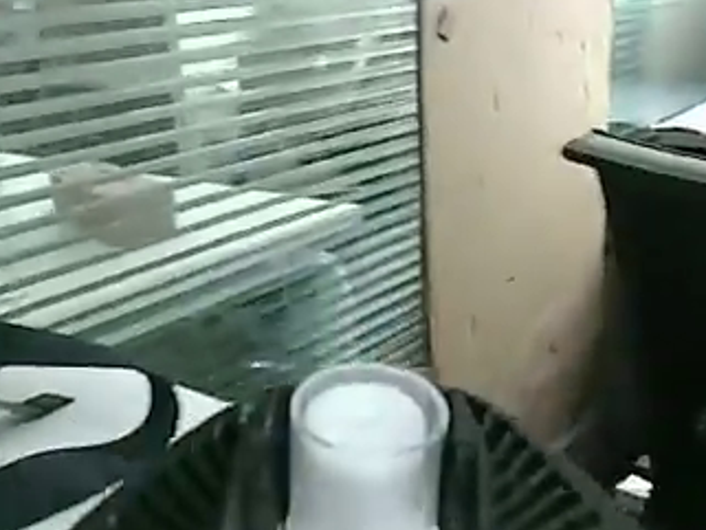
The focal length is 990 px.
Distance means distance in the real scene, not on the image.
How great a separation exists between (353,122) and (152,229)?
27.6 centimetres

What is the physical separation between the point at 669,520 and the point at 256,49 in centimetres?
59.0

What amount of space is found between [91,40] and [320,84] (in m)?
0.275

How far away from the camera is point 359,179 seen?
113.1cm

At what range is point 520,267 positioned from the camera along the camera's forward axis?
132.6 cm

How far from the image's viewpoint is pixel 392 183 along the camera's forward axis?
46.06 inches

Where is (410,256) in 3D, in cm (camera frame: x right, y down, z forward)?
(7.0, -1.1, 121.1)

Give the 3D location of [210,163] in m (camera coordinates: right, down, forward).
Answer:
(-0.138, -0.098, 0.968)

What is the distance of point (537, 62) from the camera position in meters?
1.266

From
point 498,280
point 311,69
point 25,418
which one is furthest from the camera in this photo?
point 498,280

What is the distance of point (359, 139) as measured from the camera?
111.7 cm

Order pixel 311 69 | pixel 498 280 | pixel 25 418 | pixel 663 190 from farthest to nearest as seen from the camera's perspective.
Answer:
pixel 498 280 → pixel 311 69 → pixel 25 418 → pixel 663 190

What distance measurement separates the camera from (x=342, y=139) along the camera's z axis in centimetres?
109.5

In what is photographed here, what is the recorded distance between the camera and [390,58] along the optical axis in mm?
1130

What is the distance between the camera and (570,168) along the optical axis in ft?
4.510

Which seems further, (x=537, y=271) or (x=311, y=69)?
(x=537, y=271)

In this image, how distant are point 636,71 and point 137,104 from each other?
0.917 m

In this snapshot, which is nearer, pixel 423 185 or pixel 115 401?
pixel 115 401

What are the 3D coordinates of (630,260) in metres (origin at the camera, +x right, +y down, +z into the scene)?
(0.170, -0.003, 0.601)

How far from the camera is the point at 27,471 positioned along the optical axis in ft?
1.984

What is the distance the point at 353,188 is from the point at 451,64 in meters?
0.182

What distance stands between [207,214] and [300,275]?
0.499ft

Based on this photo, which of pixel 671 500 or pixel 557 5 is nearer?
pixel 671 500
